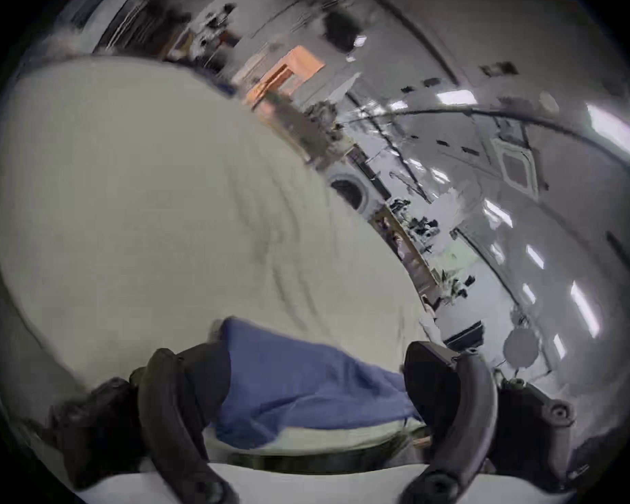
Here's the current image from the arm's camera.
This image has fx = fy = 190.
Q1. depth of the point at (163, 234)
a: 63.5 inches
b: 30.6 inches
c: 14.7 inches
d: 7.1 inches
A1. d: 7.1 inches

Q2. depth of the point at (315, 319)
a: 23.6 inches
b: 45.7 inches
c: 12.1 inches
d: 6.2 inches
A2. c: 12.1 inches

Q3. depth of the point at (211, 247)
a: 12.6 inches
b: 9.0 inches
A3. b: 9.0 inches

